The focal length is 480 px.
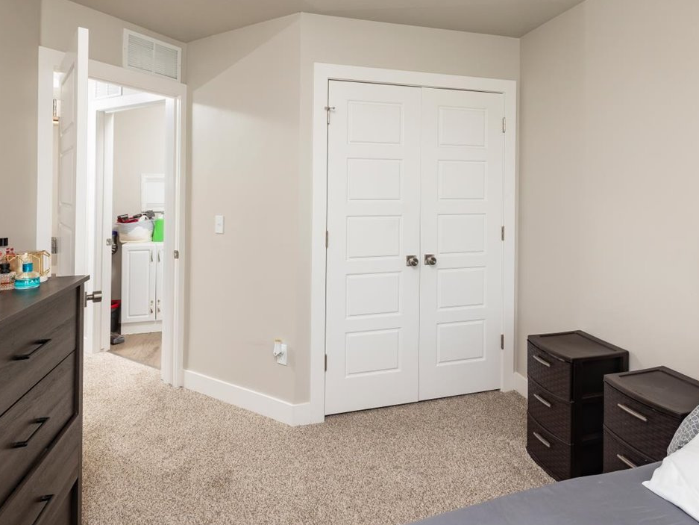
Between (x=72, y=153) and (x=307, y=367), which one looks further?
(x=307, y=367)

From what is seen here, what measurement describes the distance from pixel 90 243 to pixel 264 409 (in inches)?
95.5

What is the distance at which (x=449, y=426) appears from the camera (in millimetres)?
2878

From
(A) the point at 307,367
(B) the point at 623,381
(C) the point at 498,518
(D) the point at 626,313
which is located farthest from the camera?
(A) the point at 307,367

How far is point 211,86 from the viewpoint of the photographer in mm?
3394

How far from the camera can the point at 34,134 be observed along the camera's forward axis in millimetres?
2749

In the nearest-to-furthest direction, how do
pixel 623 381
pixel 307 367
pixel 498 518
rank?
pixel 498 518 < pixel 623 381 < pixel 307 367

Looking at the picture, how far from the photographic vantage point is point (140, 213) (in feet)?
17.6

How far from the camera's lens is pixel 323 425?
2.98m

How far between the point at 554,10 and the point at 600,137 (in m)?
0.87

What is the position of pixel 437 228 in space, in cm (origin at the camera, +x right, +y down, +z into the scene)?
(60, -23, 323)

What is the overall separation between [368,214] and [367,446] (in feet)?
4.64

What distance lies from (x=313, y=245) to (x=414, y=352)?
1005 mm

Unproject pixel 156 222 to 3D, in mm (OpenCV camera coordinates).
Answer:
(-2038, -416, 5239)

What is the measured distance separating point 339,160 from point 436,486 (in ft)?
6.36

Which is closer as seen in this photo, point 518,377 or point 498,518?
point 498,518

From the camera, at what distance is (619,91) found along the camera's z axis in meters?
2.45

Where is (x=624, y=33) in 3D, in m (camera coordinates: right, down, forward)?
(1.43, -1.19, 2.42)

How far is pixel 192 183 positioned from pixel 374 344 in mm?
1741

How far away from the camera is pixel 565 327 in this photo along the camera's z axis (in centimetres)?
290

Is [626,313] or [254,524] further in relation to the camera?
[626,313]

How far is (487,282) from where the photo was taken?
3.34 m

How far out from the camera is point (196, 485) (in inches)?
91.1
